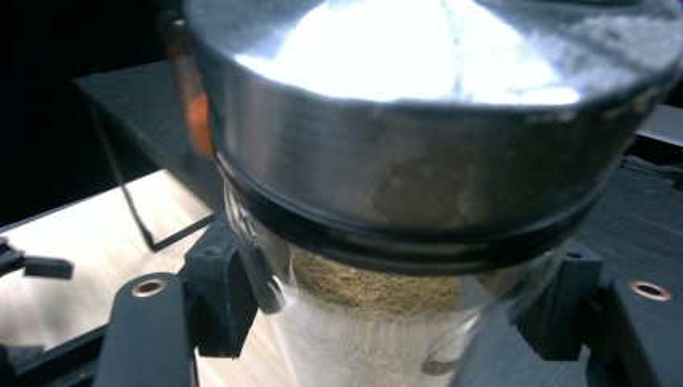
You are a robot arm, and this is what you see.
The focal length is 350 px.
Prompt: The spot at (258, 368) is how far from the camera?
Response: Approximately 311mm.

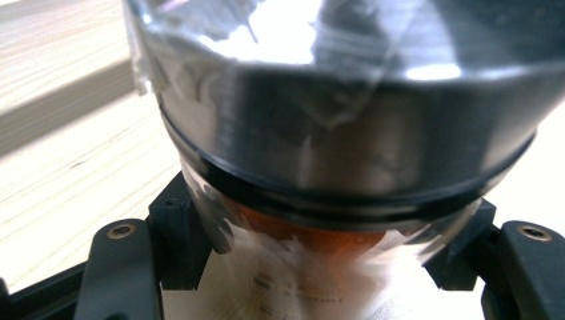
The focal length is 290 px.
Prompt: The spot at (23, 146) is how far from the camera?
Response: Approximately 166mm.

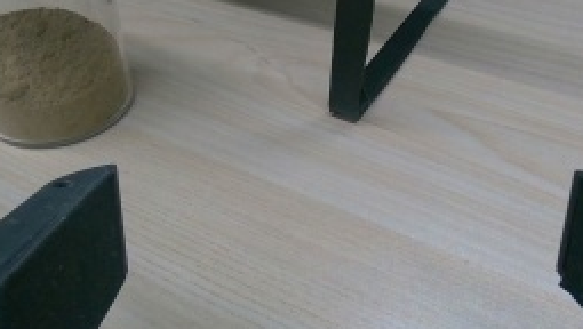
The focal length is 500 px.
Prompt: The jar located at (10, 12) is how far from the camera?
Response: Approximately 88mm.

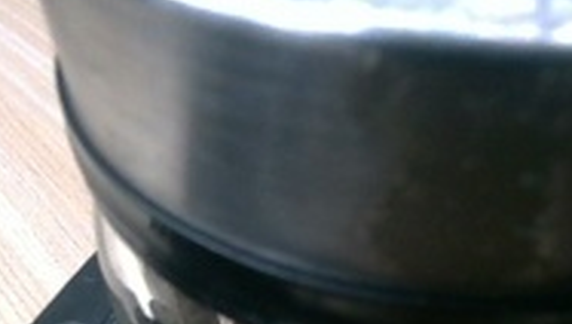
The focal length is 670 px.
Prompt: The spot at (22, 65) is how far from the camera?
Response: Approximately 231mm.

